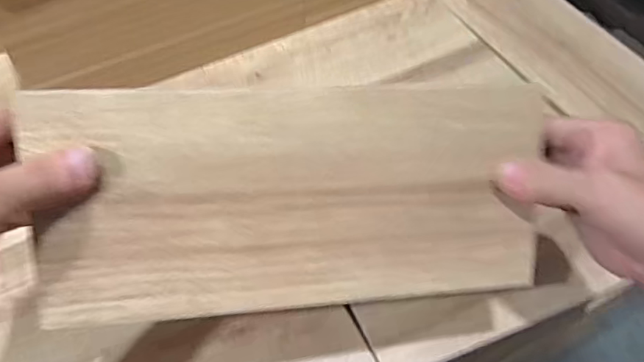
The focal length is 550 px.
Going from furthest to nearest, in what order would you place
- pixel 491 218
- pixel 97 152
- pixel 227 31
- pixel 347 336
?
pixel 227 31 → pixel 347 336 → pixel 491 218 → pixel 97 152

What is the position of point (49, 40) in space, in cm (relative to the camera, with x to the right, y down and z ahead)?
(-25.9, -13.3, 52.1)

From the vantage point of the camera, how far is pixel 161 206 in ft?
1.000

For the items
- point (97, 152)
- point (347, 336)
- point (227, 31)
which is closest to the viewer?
point (97, 152)

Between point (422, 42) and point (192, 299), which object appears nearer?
point (192, 299)

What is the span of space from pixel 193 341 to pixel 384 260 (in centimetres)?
18.7

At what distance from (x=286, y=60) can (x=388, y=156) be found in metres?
0.338

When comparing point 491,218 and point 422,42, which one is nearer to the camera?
point 491,218

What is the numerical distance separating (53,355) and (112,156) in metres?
0.226

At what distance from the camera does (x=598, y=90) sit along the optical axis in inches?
23.27

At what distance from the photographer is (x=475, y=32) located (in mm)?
655

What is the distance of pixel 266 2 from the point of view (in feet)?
2.000

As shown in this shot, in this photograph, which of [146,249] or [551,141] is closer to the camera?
[146,249]

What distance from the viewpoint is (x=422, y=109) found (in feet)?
1.051

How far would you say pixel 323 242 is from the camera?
0.327 m

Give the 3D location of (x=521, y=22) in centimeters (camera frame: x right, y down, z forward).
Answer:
(24.0, -19.0, 66.3)

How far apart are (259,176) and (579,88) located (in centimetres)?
43.5

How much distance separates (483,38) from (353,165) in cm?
40.3

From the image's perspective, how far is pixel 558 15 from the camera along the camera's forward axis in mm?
669

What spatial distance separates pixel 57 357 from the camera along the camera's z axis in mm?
426

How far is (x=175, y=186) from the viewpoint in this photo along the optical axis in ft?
0.996

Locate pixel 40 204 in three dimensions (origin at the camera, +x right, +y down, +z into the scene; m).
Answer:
(-0.139, 0.012, 0.269)

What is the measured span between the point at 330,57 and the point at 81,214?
1.292 ft
